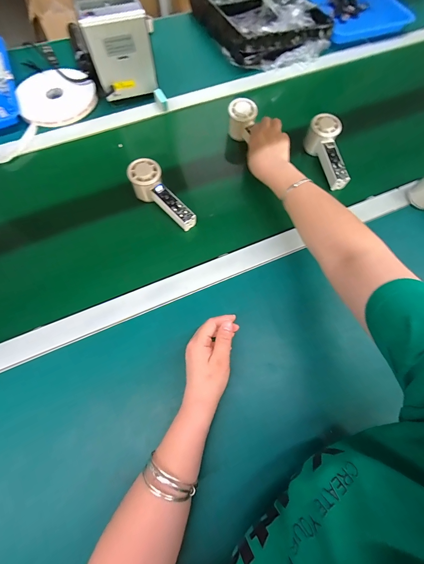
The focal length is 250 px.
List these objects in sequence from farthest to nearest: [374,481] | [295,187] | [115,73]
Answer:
[115,73]
[295,187]
[374,481]

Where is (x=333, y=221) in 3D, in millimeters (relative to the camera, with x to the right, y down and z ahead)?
(167, -83, 344)

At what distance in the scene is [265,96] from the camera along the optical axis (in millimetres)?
751

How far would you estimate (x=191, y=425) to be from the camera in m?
0.295

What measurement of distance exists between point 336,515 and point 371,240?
0.279m

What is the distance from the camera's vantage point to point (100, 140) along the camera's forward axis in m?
0.707

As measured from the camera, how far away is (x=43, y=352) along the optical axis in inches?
17.66

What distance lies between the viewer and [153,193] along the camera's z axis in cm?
46.0

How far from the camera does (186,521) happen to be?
0.291 m

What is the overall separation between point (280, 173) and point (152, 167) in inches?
9.07

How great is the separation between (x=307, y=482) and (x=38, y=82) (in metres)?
0.928

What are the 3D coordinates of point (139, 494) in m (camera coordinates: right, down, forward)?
(-0.082, 0.241, 0.283)

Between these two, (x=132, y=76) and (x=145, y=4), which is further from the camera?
(x=145, y=4)

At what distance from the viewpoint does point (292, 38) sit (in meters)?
0.641

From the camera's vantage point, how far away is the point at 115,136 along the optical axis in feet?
2.305

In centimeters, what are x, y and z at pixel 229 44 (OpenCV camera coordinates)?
(4.6, -61.4, 64.4)

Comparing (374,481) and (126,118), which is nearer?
(374,481)

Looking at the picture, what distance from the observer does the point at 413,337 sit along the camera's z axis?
0.726 feet

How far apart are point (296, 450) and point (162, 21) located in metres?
1.179

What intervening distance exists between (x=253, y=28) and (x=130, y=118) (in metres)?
0.397

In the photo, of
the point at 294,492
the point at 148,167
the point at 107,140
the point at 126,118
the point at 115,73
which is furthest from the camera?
the point at 107,140

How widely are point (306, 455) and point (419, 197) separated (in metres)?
0.506

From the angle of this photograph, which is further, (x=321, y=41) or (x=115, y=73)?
(x=321, y=41)
